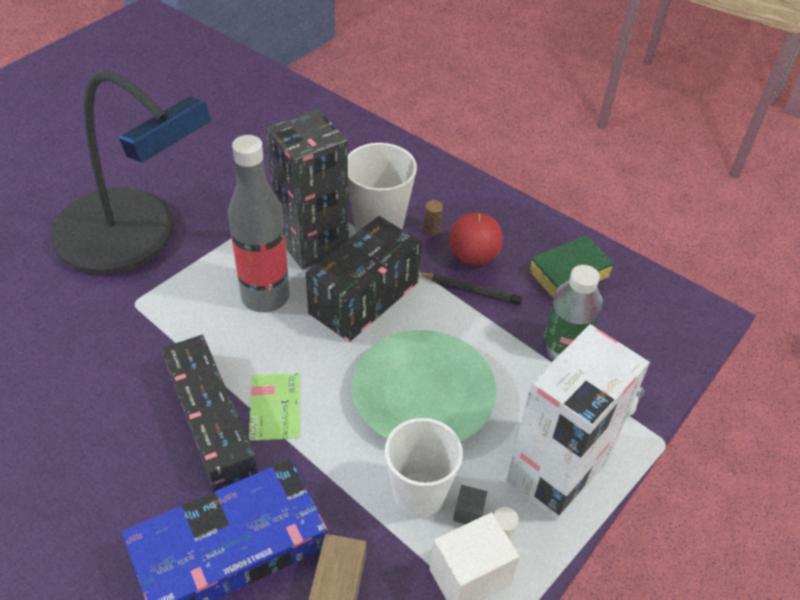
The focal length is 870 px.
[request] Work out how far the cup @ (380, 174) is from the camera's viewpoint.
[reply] 113 cm
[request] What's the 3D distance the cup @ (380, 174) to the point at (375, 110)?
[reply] 138 cm
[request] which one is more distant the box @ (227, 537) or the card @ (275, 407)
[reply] the card
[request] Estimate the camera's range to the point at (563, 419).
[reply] 77 cm
